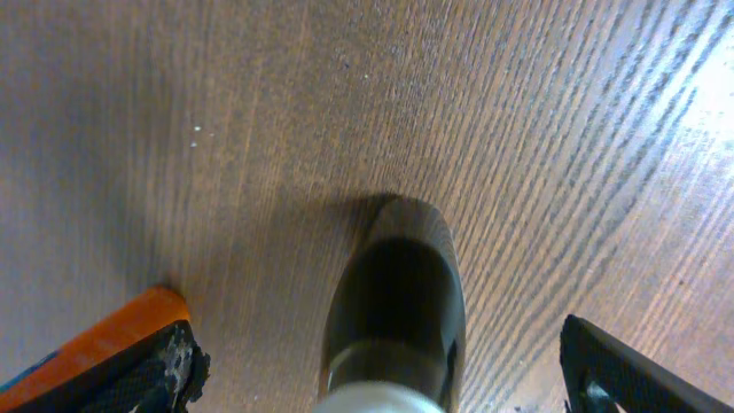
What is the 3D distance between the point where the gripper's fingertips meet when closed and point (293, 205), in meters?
0.07

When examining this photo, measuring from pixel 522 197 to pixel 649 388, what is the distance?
0.267 feet

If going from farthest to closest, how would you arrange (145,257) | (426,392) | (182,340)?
(145,257) > (182,340) > (426,392)

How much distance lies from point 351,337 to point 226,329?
12.4cm

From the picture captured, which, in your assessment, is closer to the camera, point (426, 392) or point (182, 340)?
point (426, 392)

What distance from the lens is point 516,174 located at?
137 millimetres

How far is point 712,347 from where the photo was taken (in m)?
0.14

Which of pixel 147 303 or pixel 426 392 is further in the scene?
pixel 147 303

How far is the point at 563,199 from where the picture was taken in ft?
0.45

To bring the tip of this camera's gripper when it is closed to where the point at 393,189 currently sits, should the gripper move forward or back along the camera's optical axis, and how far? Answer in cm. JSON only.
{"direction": "forward", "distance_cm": 5.0}

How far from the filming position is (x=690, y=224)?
0.13 meters

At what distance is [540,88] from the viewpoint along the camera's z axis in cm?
12.8

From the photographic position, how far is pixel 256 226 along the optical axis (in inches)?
6.24

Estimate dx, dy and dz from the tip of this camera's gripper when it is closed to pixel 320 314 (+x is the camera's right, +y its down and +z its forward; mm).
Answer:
(-19, 14, 71)

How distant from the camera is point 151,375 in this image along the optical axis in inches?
3.01

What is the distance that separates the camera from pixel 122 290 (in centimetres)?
17.9

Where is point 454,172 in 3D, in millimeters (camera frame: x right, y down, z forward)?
(34, -12, 140)

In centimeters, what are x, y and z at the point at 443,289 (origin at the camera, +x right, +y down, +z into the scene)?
(1.9, 2.0, 8.9)

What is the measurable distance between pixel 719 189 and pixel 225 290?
0.20 m

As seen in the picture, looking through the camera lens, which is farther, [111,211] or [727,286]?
[111,211]

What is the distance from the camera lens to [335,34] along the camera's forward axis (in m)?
0.13

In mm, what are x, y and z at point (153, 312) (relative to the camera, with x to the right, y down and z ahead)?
(-91, 46, 159)

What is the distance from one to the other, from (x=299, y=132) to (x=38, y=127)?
0.12 m

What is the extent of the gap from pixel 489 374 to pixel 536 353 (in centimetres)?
2.2

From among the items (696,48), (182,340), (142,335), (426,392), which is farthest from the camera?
(142,335)

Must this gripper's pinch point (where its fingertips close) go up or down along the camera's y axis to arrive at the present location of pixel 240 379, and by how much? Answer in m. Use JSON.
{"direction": "down", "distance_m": 0.051}

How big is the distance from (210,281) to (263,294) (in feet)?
0.08
